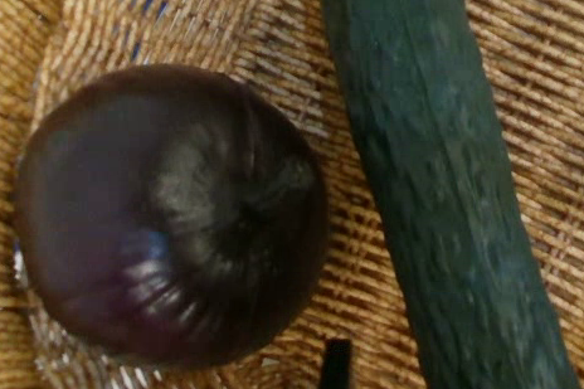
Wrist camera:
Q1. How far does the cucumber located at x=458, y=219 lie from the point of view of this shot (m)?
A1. Around 0.182 metres.

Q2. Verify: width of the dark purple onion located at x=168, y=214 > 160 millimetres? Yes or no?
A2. No.

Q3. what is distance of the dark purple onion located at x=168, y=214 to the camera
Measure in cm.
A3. Around 17.7 centimetres.

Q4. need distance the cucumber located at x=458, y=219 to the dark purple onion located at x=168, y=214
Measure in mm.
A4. Around 68 millimetres.

